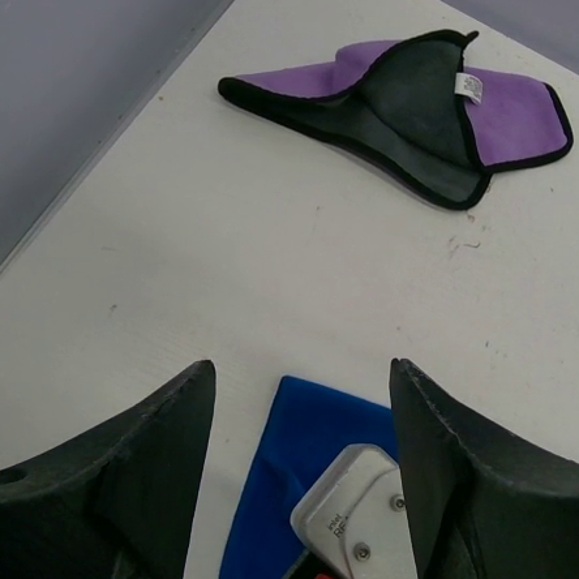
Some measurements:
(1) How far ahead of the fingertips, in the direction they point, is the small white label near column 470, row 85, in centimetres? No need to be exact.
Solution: 39 centimetres.
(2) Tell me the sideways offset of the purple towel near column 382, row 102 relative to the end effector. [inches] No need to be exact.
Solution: Right by 2 inches.
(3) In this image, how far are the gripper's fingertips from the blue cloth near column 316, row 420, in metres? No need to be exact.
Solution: 0.24 metres.
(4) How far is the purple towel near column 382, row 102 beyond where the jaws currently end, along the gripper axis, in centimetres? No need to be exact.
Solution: 35 centimetres.
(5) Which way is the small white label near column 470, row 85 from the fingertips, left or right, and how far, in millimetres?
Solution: Right by 146 millimetres.
